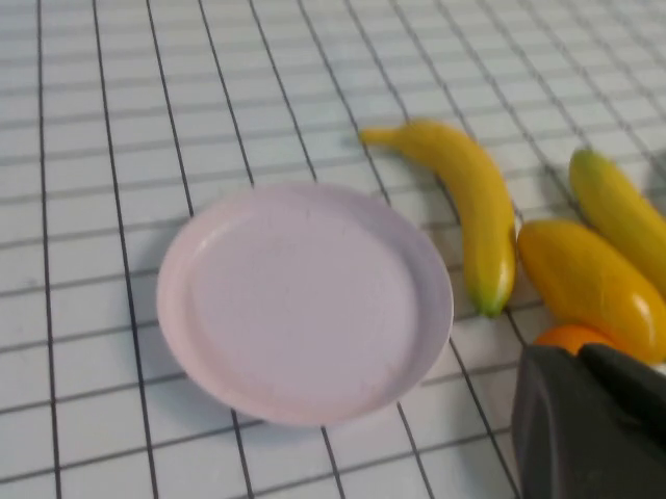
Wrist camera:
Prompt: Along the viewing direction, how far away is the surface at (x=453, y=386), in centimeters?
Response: 39.1 cm or so.

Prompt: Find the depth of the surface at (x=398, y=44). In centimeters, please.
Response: 59.1 cm, roughly.

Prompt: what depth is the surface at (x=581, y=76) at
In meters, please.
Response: Looks like 0.586 m.

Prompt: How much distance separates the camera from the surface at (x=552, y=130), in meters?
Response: Maybe 0.536 m.

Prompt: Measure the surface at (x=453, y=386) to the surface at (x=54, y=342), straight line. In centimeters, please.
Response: Around 24.4 cm.

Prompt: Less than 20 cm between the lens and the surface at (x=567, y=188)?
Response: no

